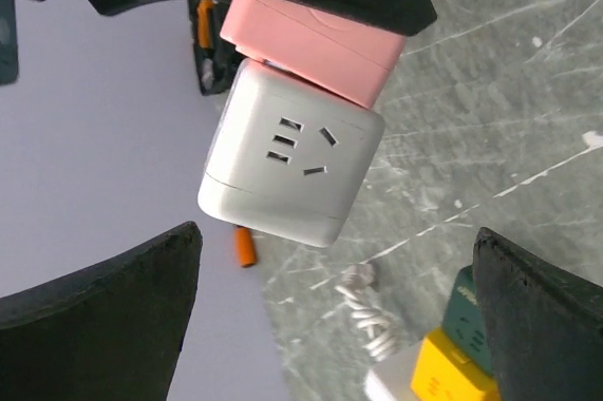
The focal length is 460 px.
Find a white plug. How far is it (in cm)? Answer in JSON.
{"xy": [296, 137], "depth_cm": 16.3}
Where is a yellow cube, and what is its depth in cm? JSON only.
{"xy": [451, 384], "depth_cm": 32.4}
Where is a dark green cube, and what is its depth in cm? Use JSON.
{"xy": [464, 326], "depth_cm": 31.9}
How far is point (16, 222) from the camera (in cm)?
59.2
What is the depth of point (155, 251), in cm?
11.5
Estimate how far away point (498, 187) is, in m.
0.356
